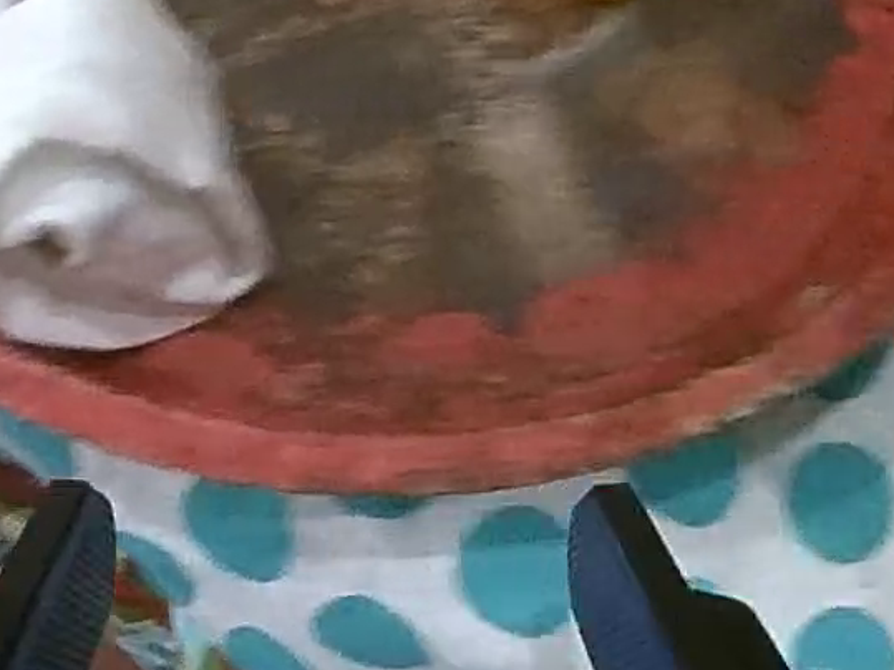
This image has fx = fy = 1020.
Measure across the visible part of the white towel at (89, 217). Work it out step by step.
True size: about 7.0 cm
Edge pixels: (22, 2), (130, 346)
Apparent size = sqrt((130 - 22)^2 + (346 - 2)^2) = 361 px
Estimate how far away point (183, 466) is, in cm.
15.4
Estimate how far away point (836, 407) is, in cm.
18.2
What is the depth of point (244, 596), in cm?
20.0
